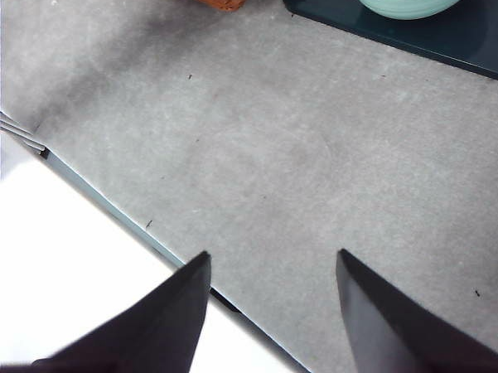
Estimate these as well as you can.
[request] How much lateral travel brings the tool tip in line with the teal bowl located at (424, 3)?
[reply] Right by 10.9cm
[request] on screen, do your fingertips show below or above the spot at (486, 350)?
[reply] Above
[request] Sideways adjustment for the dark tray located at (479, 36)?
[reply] Right by 16.2cm
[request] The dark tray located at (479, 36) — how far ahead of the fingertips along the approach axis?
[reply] 20.8cm
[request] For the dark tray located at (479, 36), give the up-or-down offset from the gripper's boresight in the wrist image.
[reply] Up by 6.5cm
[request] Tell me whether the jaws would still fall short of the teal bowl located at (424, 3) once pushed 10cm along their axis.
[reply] Yep
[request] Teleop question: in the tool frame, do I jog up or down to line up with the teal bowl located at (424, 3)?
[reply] Up
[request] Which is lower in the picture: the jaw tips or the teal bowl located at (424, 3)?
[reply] The jaw tips
